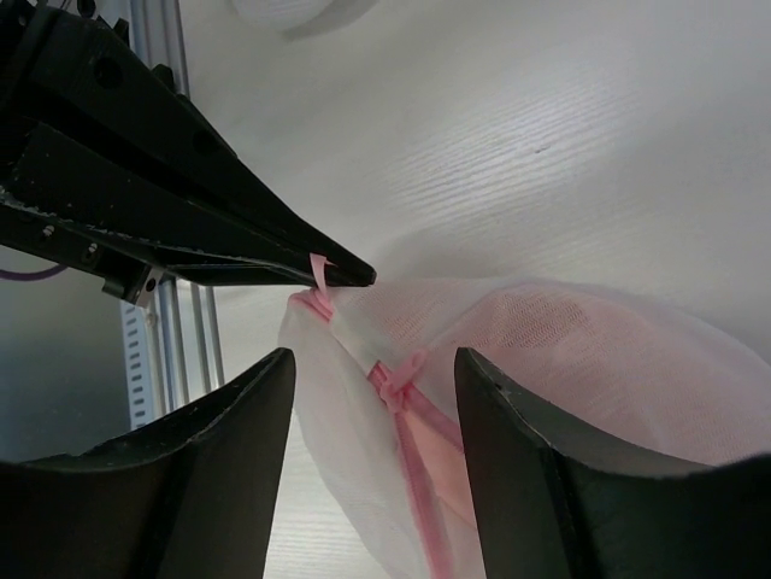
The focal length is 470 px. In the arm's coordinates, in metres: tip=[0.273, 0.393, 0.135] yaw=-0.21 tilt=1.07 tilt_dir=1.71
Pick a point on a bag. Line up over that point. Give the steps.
Bag: pixel (381, 340)
Where the gripper would land: (401, 356)
Offset right in the picture ≈ -0.007 m
Offset up in the picture ≈ 0.006 m
Picture right, in the arm's axes = (cos(yaw), sin(yaw)) = (cos(-0.21), sin(-0.21)) = (0.978, -0.208)
Picture up, in the arm's axes = (-sin(yaw), cos(yaw)) = (0.208, 0.978)
Move = offset right · picture right + offset up · picture up = -0.007 · (0.978, -0.208) + 0.006 · (0.208, 0.978) = (-0.006, 0.007) m
New position = tip + move = (0.273, 0.393) + (-0.006, 0.007) = (0.267, 0.400) m
Length of the move = √((-0.006)² + 0.007²) = 0.009 m
Already lined up (within 0.02 m)? 0.009 < 0.02, so yes
